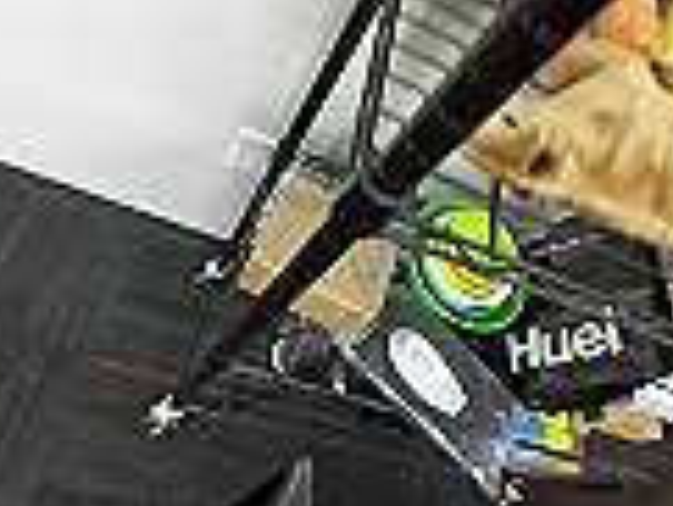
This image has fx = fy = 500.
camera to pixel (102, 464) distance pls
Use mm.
about 1027 mm

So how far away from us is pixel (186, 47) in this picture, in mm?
about 656 mm

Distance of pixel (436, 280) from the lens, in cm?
about 75.1 cm

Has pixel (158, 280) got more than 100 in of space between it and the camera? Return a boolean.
false

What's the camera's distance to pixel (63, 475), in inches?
about 39.2 in

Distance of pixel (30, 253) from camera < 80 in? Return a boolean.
true

